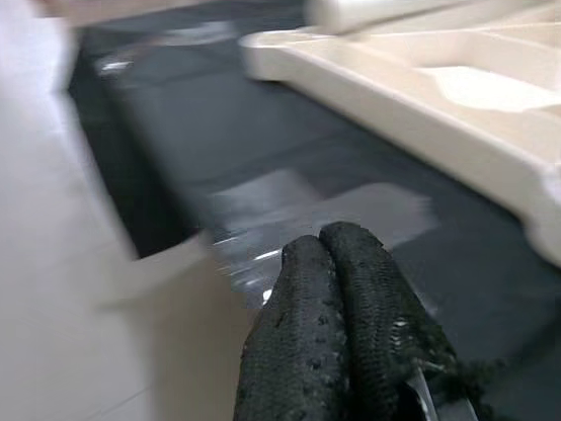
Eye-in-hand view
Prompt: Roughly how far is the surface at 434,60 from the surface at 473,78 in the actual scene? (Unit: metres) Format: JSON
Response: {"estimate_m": 0.049}

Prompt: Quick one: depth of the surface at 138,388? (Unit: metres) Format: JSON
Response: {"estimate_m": 0.850}

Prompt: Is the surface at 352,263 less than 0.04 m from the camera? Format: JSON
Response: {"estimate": false}

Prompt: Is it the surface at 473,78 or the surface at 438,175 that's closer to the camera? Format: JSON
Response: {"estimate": "surface at 438,175"}

